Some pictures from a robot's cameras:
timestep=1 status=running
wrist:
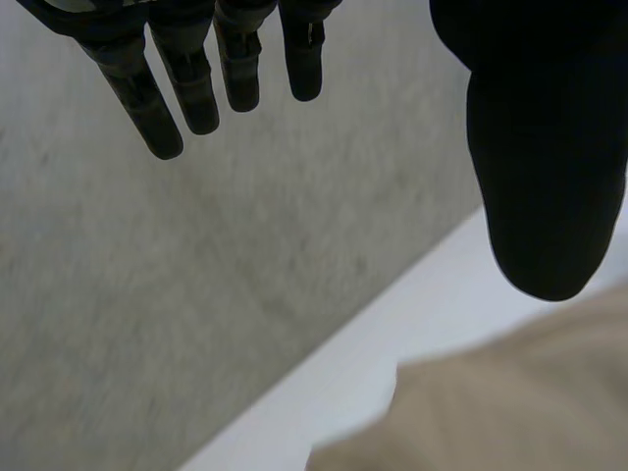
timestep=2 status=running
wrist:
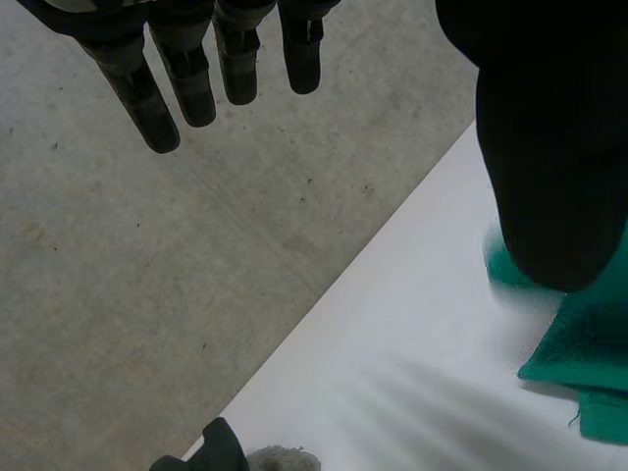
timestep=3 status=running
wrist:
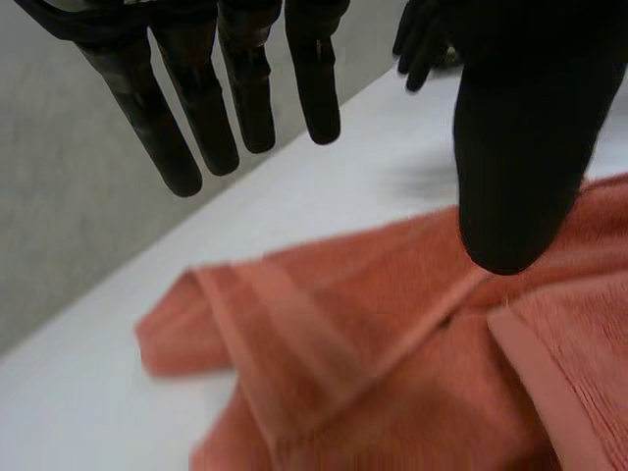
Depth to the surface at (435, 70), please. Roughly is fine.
692 millimetres
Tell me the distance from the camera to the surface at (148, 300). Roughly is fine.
513 millimetres
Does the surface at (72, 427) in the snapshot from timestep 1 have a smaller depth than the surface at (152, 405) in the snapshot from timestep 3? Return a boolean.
false
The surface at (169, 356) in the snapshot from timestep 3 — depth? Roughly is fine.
369 millimetres
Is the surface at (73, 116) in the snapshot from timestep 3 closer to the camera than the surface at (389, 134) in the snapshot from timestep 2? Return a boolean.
true
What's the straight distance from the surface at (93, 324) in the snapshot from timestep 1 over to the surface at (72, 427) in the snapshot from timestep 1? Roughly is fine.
140 millimetres
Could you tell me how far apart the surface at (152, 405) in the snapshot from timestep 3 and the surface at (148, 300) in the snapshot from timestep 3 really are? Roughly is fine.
211 millimetres
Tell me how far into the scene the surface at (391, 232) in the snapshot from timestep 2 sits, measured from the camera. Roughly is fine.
707 millimetres
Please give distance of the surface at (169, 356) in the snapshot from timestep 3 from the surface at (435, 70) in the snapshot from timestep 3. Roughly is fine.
638 millimetres
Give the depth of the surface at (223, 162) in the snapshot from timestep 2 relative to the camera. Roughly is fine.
678 millimetres
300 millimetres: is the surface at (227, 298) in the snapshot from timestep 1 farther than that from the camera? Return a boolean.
true
